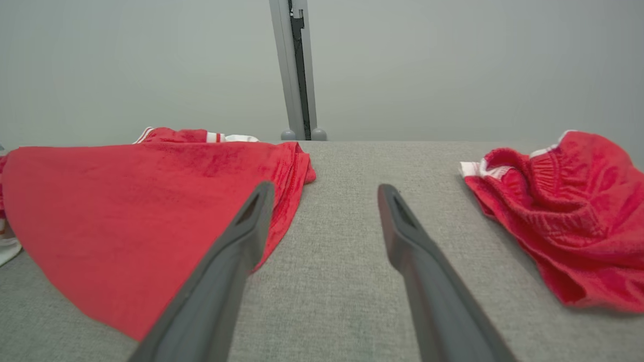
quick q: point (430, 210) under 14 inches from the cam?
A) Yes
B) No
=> A)
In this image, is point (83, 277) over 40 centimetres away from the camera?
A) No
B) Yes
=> A)
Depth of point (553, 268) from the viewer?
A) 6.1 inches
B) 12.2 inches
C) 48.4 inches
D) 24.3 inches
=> A)
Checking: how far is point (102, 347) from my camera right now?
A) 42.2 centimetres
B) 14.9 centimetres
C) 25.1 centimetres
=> B)
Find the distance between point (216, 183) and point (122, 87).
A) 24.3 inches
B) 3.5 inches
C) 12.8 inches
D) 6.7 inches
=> A)
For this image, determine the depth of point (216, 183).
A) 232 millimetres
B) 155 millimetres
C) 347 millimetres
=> A)
